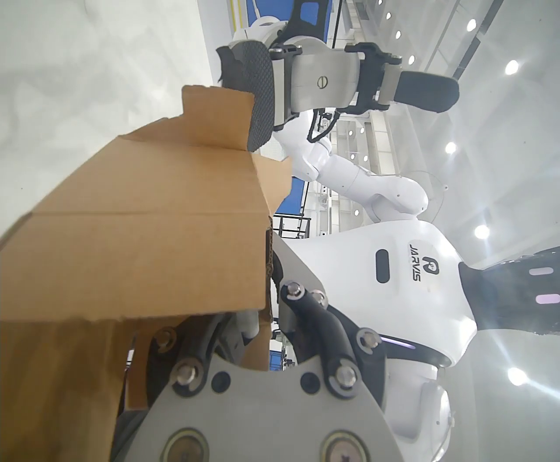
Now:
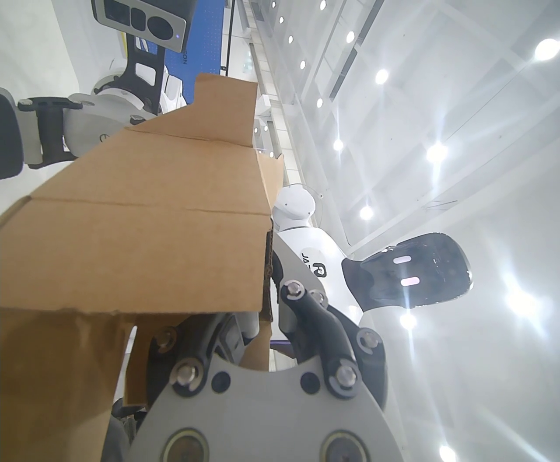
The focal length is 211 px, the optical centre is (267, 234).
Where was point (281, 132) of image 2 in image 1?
[380, 134]
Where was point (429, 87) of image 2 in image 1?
out of view
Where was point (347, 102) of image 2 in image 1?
[467, 98]
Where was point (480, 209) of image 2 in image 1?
out of view
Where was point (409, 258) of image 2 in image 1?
[551, 270]
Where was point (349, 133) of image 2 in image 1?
[468, 133]
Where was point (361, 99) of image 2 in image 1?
[485, 93]
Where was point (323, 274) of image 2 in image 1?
[435, 271]
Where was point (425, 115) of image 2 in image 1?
out of view
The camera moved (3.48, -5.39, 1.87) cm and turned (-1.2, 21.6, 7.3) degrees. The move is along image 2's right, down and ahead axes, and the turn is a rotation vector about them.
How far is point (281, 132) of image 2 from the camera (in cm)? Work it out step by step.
Same point in image 1: (380, 134)
Lens distortion: small
With the camera's turn undone = (380, 134) rotated by (1.2, -21.6, -7.3) degrees = (280, 132)
Parallax in x = 280 - 281 = -1 px, too small to triangulate
Estimated depth ≈ 579.8 cm
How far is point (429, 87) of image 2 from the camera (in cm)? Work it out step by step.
Same point in image 1: out of view, so can't triangulate
Estimated depth ≈ 320.3 cm
